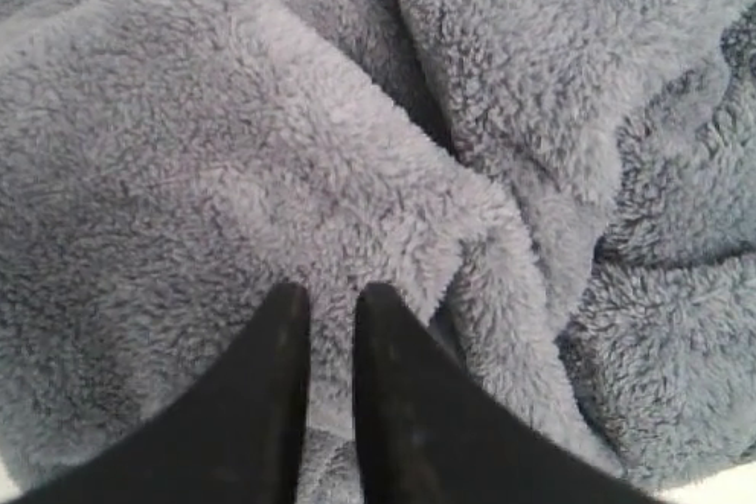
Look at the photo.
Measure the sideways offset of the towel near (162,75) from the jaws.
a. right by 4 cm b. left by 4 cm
b.

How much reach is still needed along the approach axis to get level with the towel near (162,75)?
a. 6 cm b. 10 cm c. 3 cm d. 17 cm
a.

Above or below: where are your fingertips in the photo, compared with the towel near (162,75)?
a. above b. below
b.

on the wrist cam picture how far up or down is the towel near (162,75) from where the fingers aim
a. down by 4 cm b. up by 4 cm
b.

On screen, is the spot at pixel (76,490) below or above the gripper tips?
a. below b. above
a.

